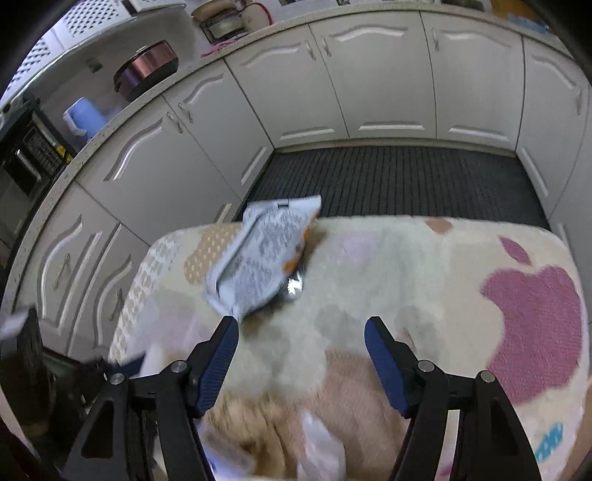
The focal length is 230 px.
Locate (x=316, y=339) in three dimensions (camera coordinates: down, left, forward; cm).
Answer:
(5.6, -1.3, 16.1)

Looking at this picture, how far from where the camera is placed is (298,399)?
141 millimetres

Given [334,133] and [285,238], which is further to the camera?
[334,133]

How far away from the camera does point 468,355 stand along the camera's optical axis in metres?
0.113

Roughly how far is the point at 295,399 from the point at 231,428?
0.051 metres

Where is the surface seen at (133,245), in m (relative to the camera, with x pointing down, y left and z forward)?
(-0.055, 0.526, 0.591)

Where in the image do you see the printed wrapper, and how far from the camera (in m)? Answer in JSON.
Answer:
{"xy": [259, 259], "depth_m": 0.181}

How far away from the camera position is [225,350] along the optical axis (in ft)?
0.307

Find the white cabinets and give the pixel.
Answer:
[384,74]

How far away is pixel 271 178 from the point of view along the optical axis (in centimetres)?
115.7

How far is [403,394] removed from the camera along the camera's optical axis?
62 millimetres

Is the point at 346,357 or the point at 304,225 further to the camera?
the point at 304,225

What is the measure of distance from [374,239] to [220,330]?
0.461 feet

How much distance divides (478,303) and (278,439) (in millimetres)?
173

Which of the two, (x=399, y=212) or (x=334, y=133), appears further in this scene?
(x=334, y=133)

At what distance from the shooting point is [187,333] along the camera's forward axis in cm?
20.8

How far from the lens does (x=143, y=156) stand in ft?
1.853

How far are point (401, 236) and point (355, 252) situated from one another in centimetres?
4.1

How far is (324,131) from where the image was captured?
1046 mm
